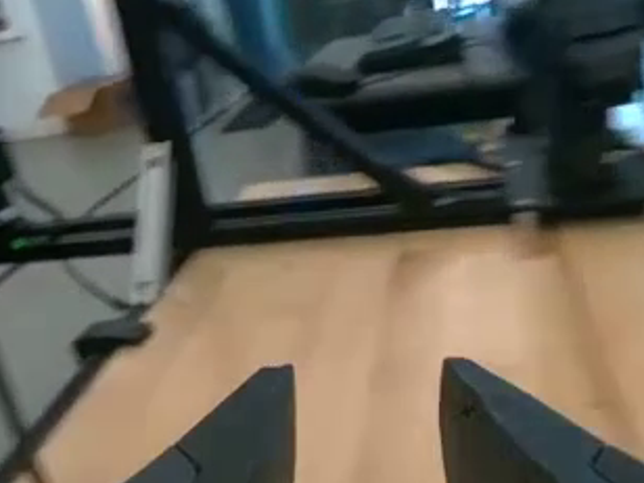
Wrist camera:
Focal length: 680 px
[INFO] measured depth of point column 360, row 423: 38 cm
[INFO] point column 423, row 116 observed depth: 90 cm
[INFO] point column 57, row 78 camera distance: 540 cm
[INFO] depth to point column 546, row 210: 57 cm
[INFO] more distant of point column 55, row 228 / point column 467, row 111: point column 467, row 111
[INFO] point column 467, row 111 to point column 55, row 228 straight line: 52 cm
[INFO] point column 473, row 149 depth from viewpoint: 78 cm
